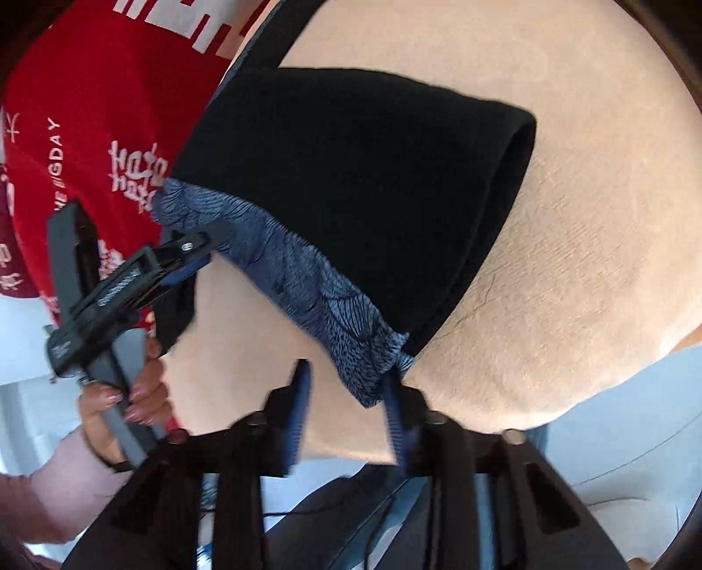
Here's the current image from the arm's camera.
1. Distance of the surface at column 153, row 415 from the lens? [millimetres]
The camera is 136 millimetres from the surface at column 153, row 415.
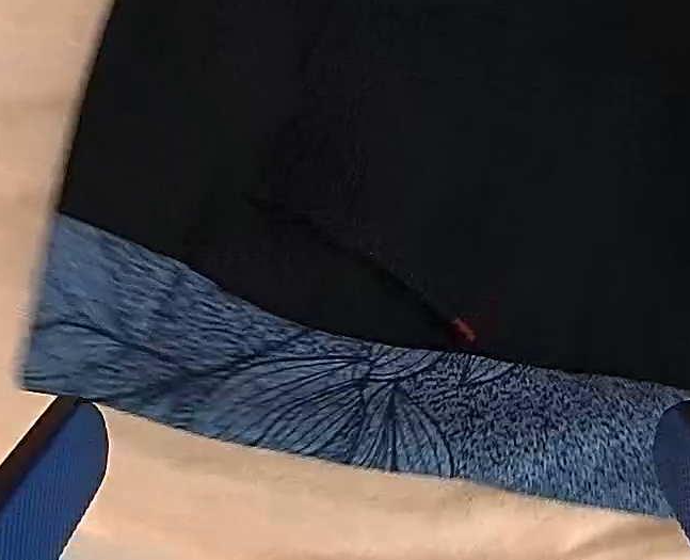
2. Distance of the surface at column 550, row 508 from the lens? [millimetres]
The camera is 225 millimetres from the surface at column 550, row 508.
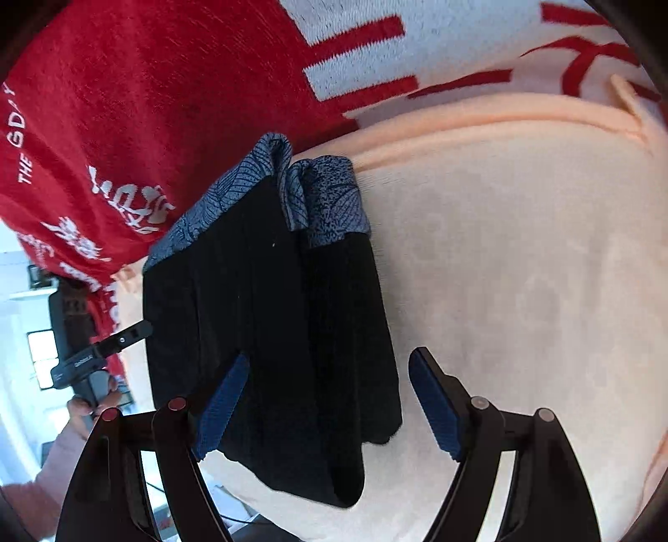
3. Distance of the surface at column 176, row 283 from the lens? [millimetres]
The camera is 187 millimetres from the surface at column 176, row 283.
